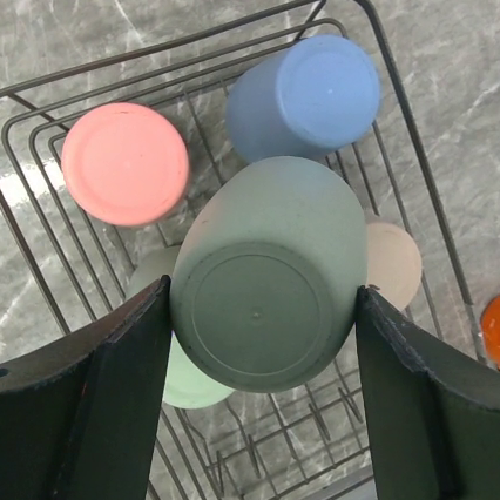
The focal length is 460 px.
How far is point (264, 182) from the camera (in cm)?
15.9
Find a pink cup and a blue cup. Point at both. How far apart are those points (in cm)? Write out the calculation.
Pink cup: at (126, 163), depth ≈ 22.6 cm
Blue cup: at (305, 102), depth ≈ 24.6 cm
Difference in the image plane ≈ 9.6 cm
Depth difference = 24.6 - 22.6 = 2.0 cm
Total distance = sqrt(difference in the image plane^2 + depth difference^2) = sqrt(9.6^2 + 2.0^2) = 9.8 cm
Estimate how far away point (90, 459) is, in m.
0.079
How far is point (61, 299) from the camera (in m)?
0.372
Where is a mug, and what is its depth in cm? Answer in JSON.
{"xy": [271, 267], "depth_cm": 12.7}
